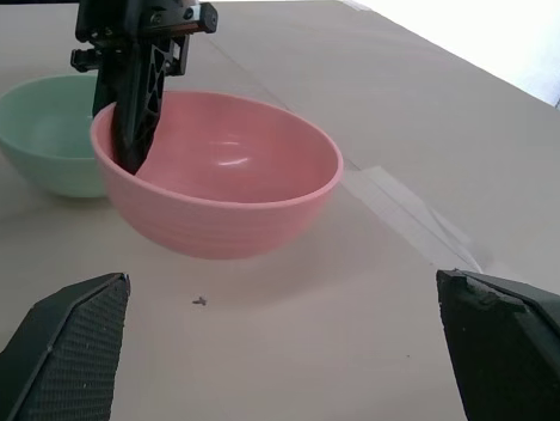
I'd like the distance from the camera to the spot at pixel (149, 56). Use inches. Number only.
11.0
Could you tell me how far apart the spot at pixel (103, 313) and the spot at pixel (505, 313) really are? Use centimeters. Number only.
6.8
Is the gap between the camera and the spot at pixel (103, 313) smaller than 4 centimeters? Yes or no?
No
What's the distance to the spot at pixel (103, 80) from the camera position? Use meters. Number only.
0.297
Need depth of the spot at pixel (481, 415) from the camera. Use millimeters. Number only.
82
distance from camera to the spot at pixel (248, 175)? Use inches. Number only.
13.0
